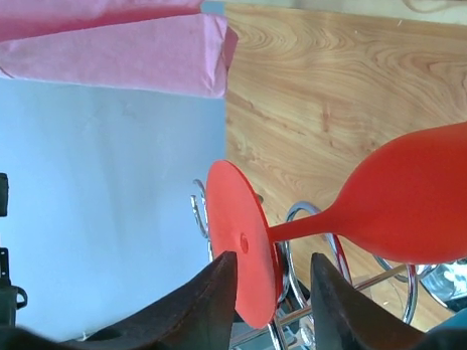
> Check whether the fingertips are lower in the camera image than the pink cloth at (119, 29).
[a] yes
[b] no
a
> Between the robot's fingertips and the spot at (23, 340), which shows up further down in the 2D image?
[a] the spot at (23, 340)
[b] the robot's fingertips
a
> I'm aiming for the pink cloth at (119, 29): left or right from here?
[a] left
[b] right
a
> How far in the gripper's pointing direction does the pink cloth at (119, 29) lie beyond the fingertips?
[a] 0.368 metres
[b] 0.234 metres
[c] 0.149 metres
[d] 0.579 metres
b
